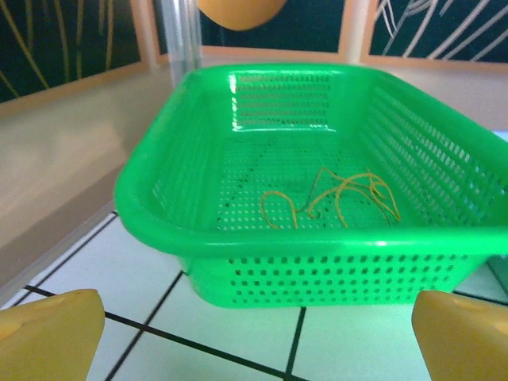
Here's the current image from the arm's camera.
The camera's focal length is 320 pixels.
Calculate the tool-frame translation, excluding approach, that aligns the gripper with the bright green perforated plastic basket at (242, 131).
left by 1.9 centimeters, then down by 5.5 centimeters
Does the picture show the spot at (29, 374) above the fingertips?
no
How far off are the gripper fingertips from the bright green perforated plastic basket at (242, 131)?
39.8 centimeters
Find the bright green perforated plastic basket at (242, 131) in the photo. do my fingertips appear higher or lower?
lower
